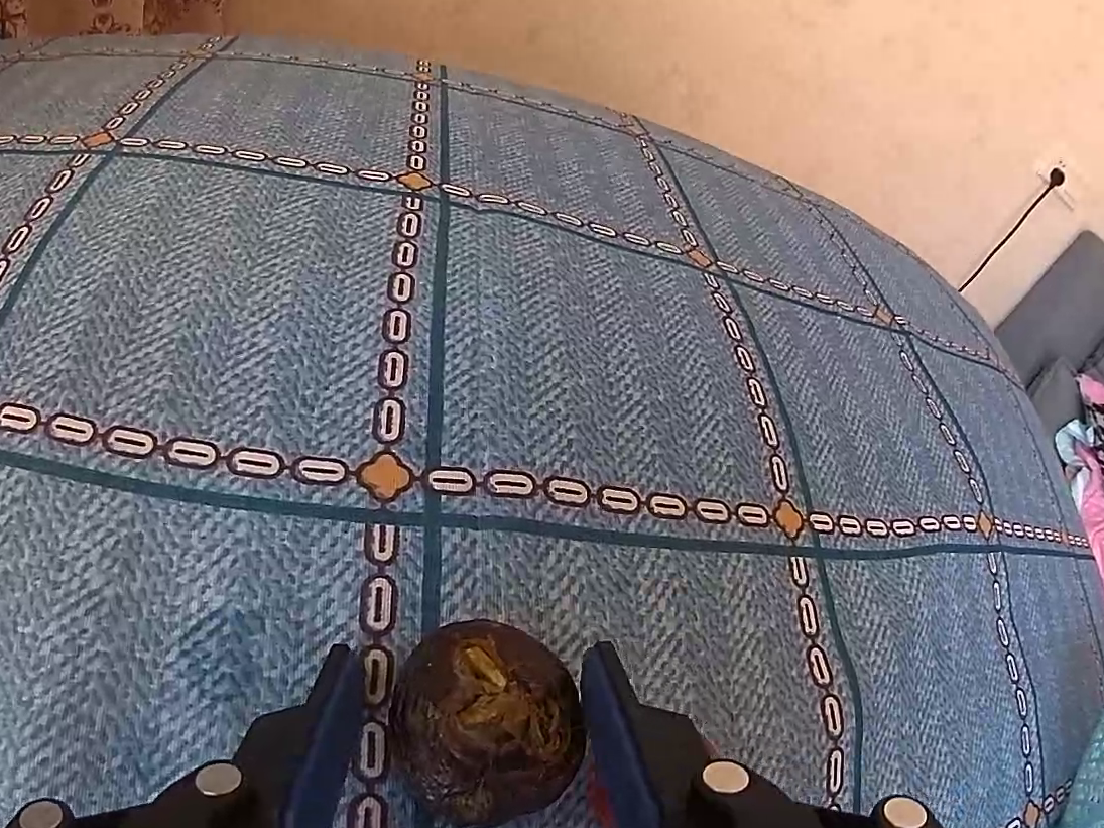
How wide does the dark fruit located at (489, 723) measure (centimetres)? Maybe 3.6cm.
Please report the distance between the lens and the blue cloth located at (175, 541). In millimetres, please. It's roughly 126mm from the lens.
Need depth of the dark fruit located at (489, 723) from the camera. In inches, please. Roughly 4.1in.
